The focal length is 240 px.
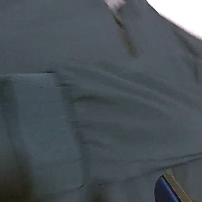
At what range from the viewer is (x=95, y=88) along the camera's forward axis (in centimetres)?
20.0

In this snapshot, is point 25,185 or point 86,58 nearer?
point 25,185

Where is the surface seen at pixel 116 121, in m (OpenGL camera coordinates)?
(0.012, -0.016, -0.192)

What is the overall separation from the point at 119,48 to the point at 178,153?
145mm

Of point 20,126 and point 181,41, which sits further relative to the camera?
point 181,41

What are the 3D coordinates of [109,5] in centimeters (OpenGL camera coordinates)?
(1.6, 15.5, -36.0)

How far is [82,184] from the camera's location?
164 mm

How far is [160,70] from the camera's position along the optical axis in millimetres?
295

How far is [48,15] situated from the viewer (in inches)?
9.99

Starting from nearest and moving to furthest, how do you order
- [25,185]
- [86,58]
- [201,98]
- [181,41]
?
1. [25,185]
2. [86,58]
3. [201,98]
4. [181,41]

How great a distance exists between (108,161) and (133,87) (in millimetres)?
82

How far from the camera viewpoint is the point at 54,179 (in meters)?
0.15

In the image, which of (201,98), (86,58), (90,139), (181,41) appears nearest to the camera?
(90,139)

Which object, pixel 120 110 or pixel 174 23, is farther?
pixel 174 23

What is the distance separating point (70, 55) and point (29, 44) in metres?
0.04

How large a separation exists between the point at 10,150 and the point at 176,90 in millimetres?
204

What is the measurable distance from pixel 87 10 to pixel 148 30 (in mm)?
103

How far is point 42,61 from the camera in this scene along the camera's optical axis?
20.2 cm

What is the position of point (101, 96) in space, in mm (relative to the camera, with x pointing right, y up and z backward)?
(1, 4, -199)

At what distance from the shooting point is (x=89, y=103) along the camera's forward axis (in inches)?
7.46

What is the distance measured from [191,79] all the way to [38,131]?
23.1 cm

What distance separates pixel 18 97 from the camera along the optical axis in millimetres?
164

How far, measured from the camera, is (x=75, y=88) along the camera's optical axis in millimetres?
191
